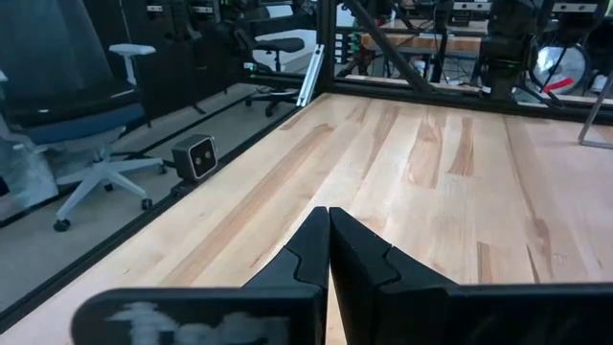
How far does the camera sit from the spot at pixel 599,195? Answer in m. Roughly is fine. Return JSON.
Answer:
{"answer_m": 0.37}
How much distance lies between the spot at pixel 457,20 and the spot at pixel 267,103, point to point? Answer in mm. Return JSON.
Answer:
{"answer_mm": 3150}
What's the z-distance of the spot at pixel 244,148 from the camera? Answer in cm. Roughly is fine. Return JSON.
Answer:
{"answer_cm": 49}
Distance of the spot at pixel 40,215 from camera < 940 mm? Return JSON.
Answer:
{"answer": false}
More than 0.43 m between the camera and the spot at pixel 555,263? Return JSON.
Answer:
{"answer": false}
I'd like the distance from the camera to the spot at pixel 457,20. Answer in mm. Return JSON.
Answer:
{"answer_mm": 492}
